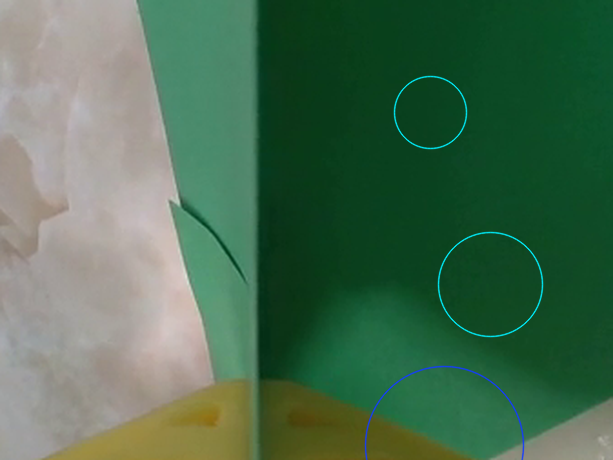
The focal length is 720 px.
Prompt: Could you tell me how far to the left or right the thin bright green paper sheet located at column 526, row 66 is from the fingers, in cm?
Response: 3.1 to the right

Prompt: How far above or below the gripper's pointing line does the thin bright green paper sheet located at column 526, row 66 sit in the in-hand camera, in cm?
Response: 4.5 up

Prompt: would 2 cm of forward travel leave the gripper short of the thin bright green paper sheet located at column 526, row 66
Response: nope

